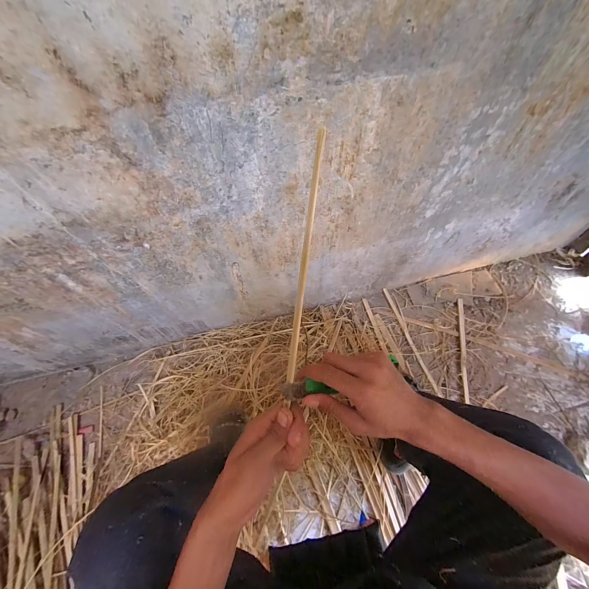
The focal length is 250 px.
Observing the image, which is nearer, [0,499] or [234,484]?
[234,484]

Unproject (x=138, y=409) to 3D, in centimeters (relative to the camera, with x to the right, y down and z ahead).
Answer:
(-56.7, 41.6, 91.3)

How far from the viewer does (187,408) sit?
33.77 inches

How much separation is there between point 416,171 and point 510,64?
22.9 cm

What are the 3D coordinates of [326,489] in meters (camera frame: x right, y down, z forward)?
(0.098, 0.594, 0.765)

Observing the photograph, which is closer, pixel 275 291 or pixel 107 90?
pixel 107 90

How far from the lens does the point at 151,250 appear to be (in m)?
0.643

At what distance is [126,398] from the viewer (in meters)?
0.923

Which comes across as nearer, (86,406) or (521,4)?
(521,4)

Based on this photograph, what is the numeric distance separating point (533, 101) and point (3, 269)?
49.61 inches

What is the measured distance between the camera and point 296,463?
27.2 cm

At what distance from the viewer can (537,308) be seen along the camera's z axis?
1.025 metres

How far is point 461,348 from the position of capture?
93.5 cm

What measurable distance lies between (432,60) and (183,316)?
93.2 centimetres

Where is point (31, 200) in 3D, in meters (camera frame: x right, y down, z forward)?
(-0.501, -0.180, 0.479)

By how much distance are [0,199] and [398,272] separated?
3.639 ft

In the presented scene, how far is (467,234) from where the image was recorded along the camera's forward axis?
0.908 m

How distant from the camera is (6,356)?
849 mm

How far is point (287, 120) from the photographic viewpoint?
477 mm

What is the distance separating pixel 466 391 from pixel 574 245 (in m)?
0.903

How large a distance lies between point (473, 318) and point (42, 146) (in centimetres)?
132.4

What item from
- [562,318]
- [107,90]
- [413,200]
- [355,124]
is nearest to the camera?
[107,90]

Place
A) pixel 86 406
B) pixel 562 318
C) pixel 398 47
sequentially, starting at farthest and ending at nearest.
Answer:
pixel 562 318
pixel 86 406
pixel 398 47
